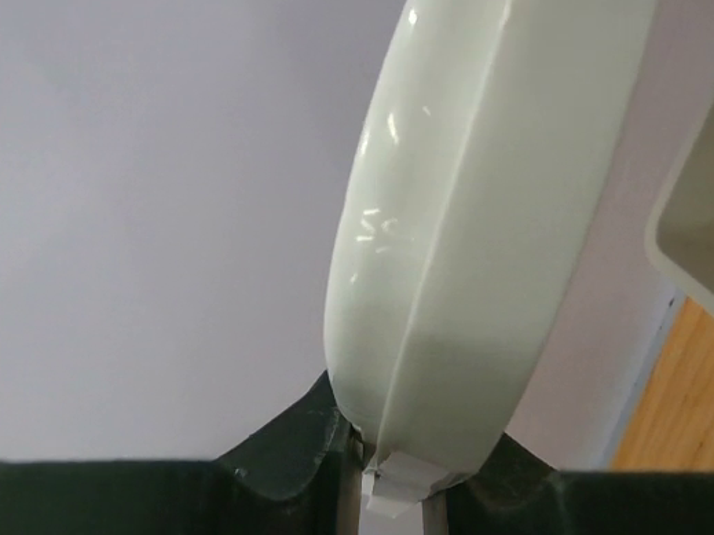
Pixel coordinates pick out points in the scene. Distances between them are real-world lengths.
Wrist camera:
range the point at column 252, row 454 to the point at column 10, row 252: 0.520 m
the point at column 85, row 132 behind the point at column 252, row 454 (depth): 0.411 m
less depth (the point at column 248, row 322 vs the point at column 571, row 205): The point at column 571, row 205
lens-to-point at column 601, row 84 distance: 0.060 m
the point at column 128, row 217 z distance from camera: 0.516 m
